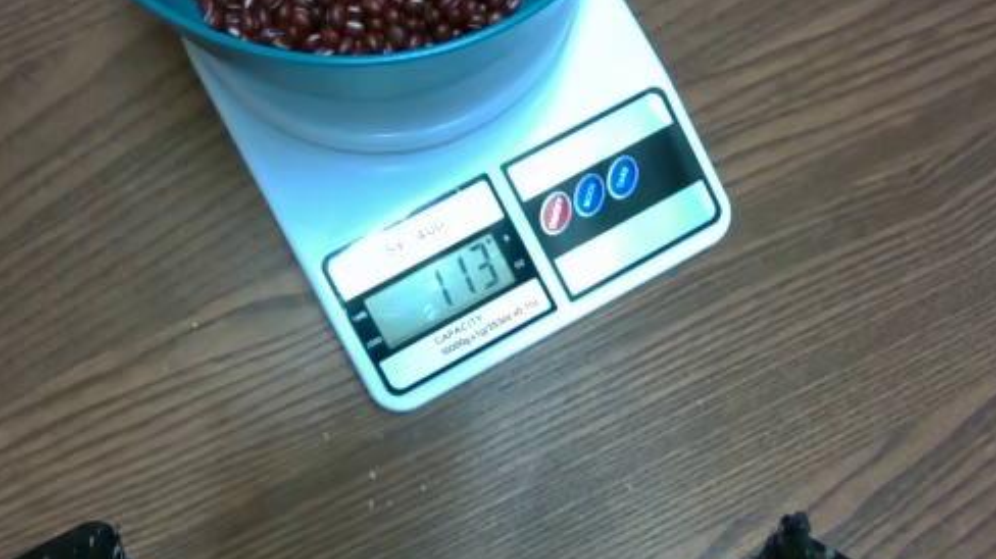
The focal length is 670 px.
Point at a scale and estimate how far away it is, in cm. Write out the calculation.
Position in the image: (486, 207)
Edge pixels: (286, 234), (648, 42)
Span in the image = √((648 - 286)² + (234 - 42)²) = 410 px
Real span ≈ 15.0 cm
Distance = focal length · real span / span in the image = 670 · 15.0 / 410 = 24.5 cm
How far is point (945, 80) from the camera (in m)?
0.27
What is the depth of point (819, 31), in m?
0.27
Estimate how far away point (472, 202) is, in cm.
23.6
